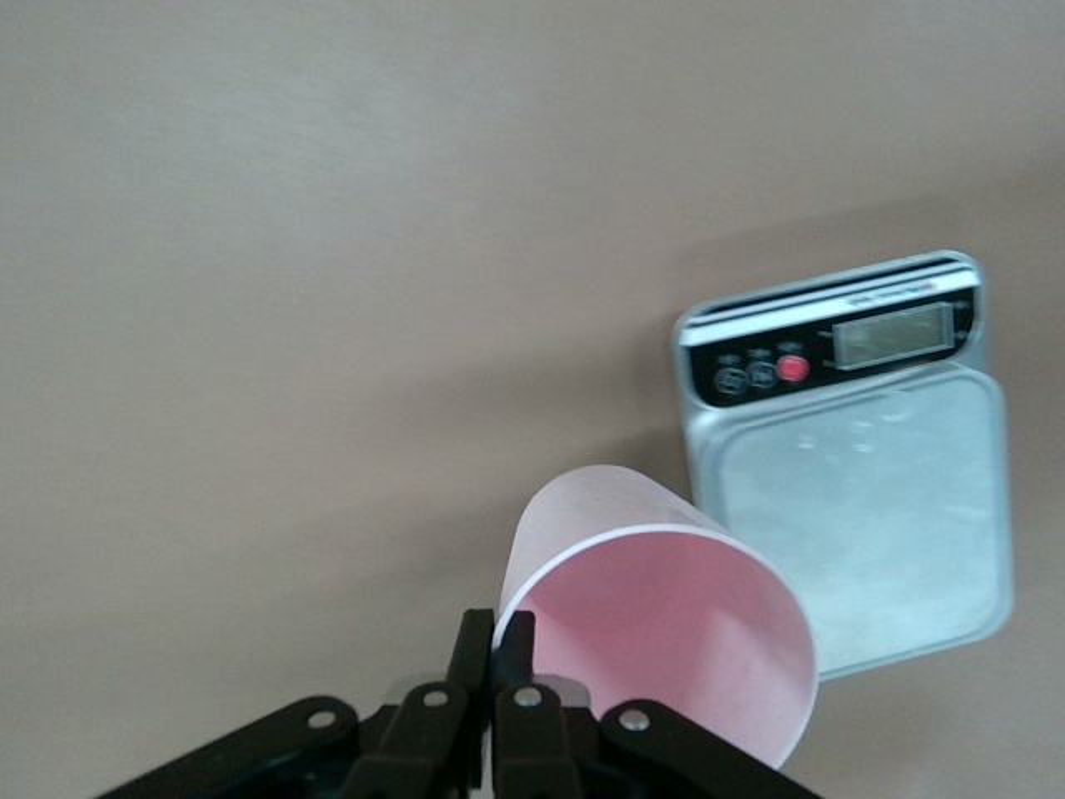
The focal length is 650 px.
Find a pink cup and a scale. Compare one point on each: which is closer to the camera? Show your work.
Pink cup: pixel (653, 606), depth ≈ 23.7 cm
Scale: pixel (844, 415), depth ≈ 29.2 cm
Depths: 23.7 < 29.2
Closer to the camera: pink cup
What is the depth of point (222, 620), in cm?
32.8
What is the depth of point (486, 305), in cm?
29.7
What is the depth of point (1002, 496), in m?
0.31
